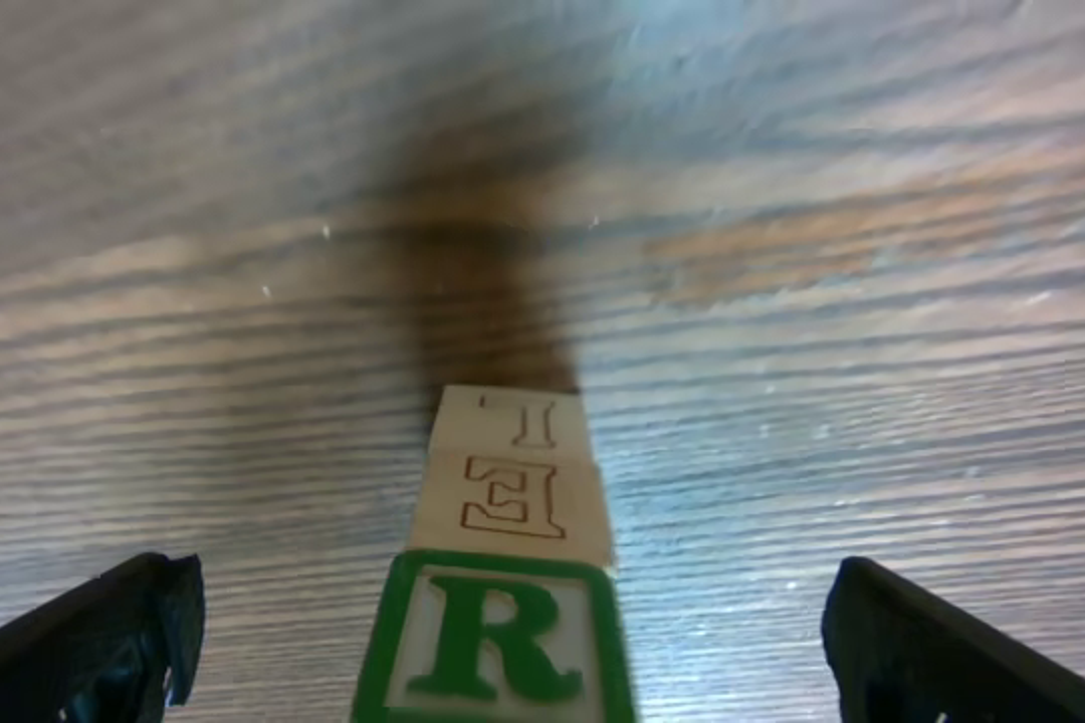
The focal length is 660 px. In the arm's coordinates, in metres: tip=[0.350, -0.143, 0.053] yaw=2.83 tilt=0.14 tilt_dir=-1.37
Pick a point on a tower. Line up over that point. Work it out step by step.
Tower: at (497, 585)
Where the gripper would land: (501, 427)
Gap right in the picture: about 0.003 m
Gap up in the picture: about 0.008 m (measured parallel to the ground, though from here the point appears below the landing spot)
Picture right, in the arm's axes = (cos(yaw), sin(yaw)) = (cos(2.83), sin(2.83)) = (-0.952, 0.307)
Picture up, in the arm's axes = (-sin(yaw), cos(yaw)) = (-0.307, -0.952)
Move = gap right * picture right + gap up * picture up = 0.003 * (-0.952, 0.307) + 0.008 * (-0.307, -0.952) = (-0.005, -0.007) m
New position = tip + move = (0.350, -0.143) + (-0.005, -0.007) = (0.345, -0.150) m
Length of the move = sqrt((-0.005)^2 + (-0.007)^2) = 0.009 m
Lined up before moving (within 0.02 m)? 0.009 < 0.02, so yes
